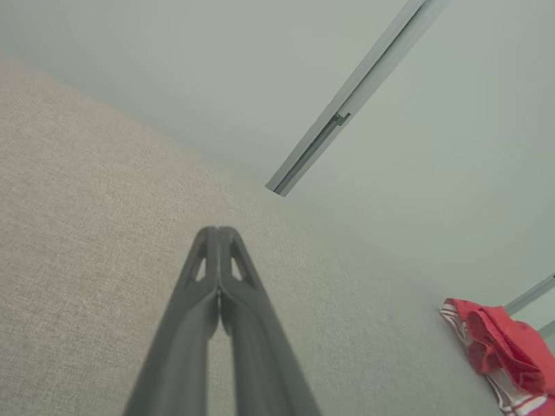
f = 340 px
From this vantage point, how far off is the garment at pixel [515, 369]? Round it. Answer: ~18 inches
Can you see whether the spot at pixel [410, 154] or the spot at pixel [536, 283] is farther from the camera? Answer: The spot at pixel [536, 283]
Could you tell me how far apart the spot at pixel [486, 293] and the garment at pixel [515, 369] really are? Round it. Answer: ~34 inches
Estimate the camera's range to the spot at pixel [486, 293]. Round it. Answer: ~48 inches
